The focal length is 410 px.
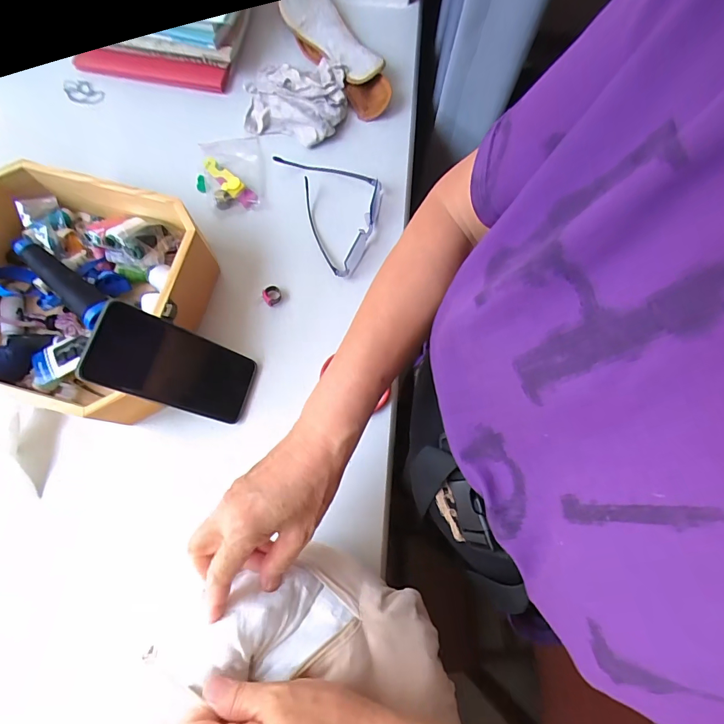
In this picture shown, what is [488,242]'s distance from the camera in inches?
10.12

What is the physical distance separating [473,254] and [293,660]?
0.322 metres

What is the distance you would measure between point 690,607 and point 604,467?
6.0 cm

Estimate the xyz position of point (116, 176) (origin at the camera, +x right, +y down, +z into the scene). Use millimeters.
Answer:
(-418, -315, 690)

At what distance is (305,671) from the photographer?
289 millimetres

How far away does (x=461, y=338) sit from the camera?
26.7 cm

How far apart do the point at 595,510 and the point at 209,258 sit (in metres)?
0.434

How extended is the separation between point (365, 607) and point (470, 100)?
66.2 cm

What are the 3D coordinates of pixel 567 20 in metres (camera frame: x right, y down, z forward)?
(0.244, -0.406, 0.481)

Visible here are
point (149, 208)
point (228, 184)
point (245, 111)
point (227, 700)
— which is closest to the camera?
point (227, 700)

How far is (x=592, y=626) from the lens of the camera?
200mm

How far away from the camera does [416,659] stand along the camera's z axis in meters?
0.317

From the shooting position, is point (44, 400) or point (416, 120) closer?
point (44, 400)

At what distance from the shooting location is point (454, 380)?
28.0 centimetres

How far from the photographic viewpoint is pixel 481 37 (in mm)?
509

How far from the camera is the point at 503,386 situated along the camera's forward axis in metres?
0.248

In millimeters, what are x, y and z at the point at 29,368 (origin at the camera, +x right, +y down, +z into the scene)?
(-365, 7, 445)

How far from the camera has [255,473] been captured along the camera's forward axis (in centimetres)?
30.1

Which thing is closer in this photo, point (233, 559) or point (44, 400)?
point (233, 559)

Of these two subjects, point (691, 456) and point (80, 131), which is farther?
point (80, 131)

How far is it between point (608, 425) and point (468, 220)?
18.5 cm

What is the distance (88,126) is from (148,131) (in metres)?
0.082

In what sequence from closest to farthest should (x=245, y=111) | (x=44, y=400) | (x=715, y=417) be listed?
(x=715, y=417) → (x=44, y=400) → (x=245, y=111)
